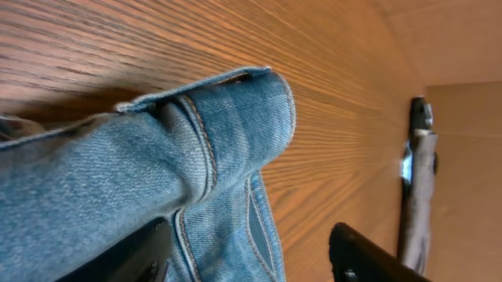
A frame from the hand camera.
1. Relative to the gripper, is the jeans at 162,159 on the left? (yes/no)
Yes
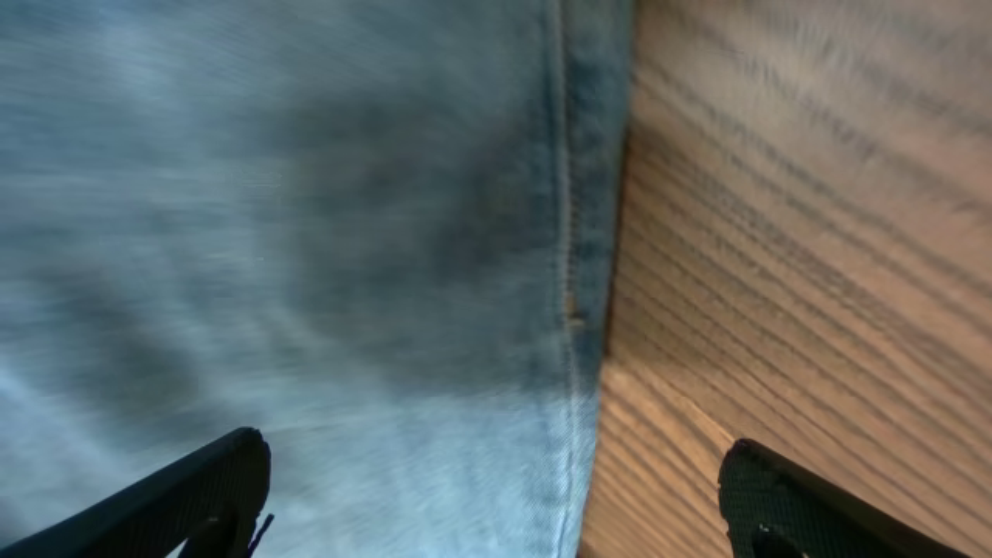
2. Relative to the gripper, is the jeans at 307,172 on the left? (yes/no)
Yes
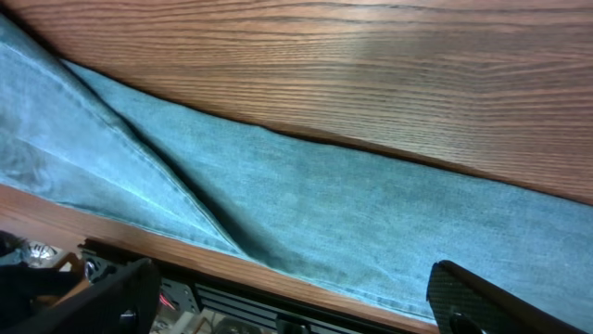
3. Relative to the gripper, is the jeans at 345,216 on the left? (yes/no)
No
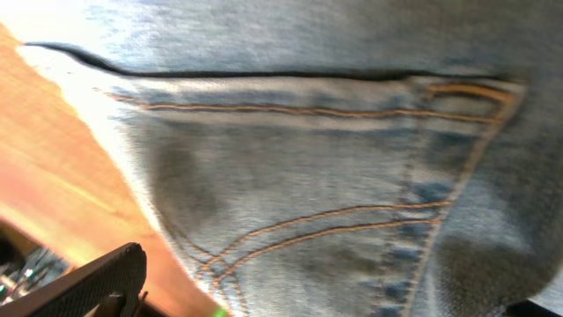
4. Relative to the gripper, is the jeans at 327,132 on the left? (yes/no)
No
